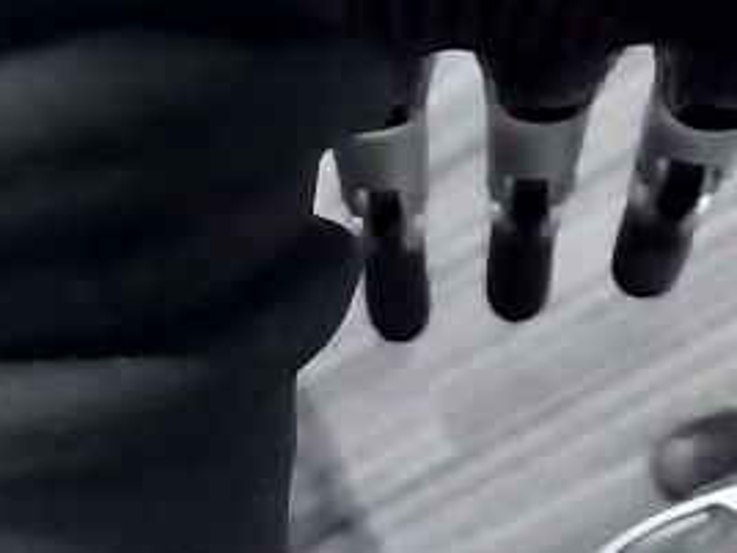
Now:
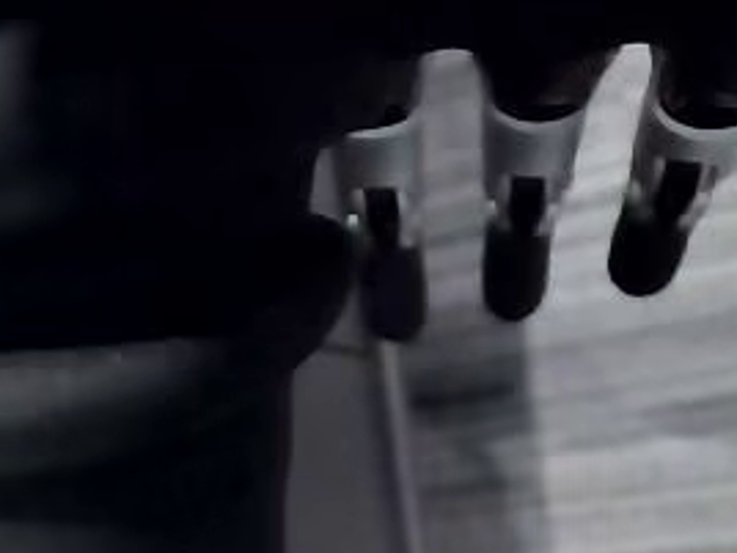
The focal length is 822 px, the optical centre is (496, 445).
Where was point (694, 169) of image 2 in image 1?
on the gripper
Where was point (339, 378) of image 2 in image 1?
out of view
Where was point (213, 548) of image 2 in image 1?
on the gripper
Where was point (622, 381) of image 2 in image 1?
out of view
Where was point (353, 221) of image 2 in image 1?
on the gripper
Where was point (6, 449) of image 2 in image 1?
on the gripper
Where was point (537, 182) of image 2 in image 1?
on the gripper
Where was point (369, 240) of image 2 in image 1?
on the gripper
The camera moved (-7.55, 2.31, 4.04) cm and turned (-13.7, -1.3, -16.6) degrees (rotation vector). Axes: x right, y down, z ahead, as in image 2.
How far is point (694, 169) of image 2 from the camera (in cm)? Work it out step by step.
Same point in image 1: it moves with the camera, so can't triangulate
Depth by eye ≈ 13.3 cm
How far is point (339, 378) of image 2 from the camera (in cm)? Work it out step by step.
Same point in image 1: out of view, so can't triangulate
Depth by eye ≈ 34.9 cm
